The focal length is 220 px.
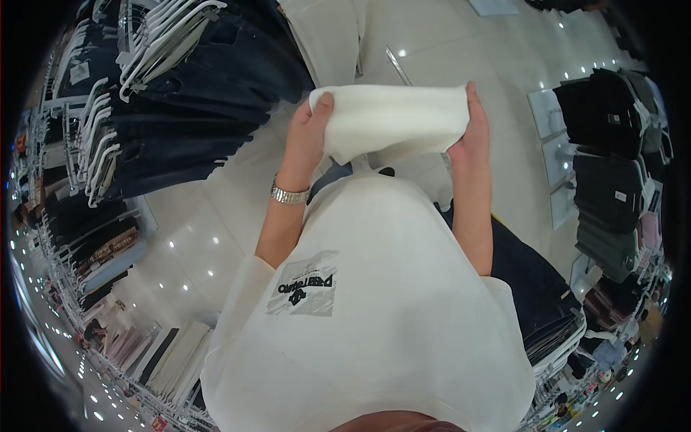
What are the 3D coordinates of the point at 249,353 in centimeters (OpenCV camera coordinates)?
(-9.8, 14.4, 17.6)

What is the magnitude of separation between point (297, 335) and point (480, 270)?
34.4cm

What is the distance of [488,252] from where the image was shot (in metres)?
0.345

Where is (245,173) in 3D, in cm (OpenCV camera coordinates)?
(-70.3, -27.3, 143.9)

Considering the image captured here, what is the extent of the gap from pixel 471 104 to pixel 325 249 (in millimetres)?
293

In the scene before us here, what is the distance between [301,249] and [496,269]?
2.346 ft

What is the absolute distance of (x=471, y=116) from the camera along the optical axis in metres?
0.264

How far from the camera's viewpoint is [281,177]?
1.085 feet

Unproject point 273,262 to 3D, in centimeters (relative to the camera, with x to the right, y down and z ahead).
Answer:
(-12.6, 8.9, 37.2)

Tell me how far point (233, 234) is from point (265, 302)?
1.559 metres

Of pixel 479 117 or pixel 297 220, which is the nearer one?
pixel 479 117

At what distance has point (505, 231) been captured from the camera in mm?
695

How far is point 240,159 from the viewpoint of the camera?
1407 mm

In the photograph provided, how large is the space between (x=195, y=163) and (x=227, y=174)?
1.107ft

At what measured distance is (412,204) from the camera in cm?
34.4

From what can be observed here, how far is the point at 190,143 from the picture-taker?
3.414 feet

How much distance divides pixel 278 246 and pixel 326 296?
0.601 ft

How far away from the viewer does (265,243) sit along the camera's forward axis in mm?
373

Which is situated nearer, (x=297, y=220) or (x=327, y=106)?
(x=327, y=106)

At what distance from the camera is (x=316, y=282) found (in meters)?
0.231
